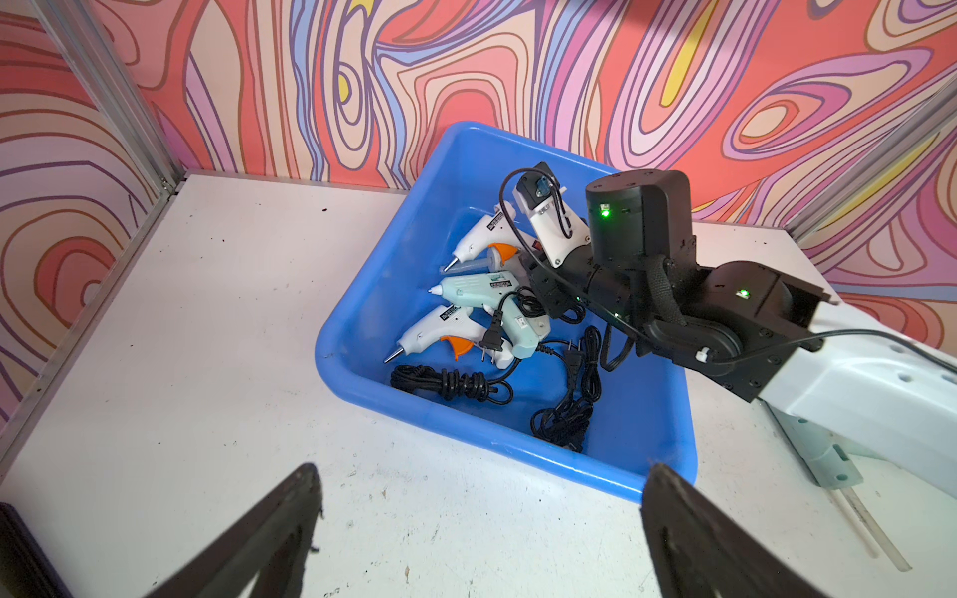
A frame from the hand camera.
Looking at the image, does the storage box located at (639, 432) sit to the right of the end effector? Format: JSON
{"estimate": true}
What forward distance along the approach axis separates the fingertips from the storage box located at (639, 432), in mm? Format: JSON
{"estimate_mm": 158}
